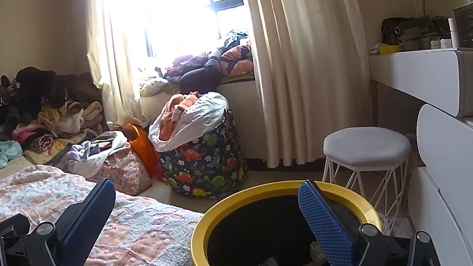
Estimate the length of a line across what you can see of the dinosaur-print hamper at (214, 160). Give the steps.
True span ~ 50.3 cm
Edge pixels: (172, 188), (239, 145)
Span in the image = sqrt((239 - 172)**2 + (188 - 145)**2) = 80 px
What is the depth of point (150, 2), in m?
2.480
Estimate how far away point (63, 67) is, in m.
2.323
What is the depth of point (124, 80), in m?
1.741
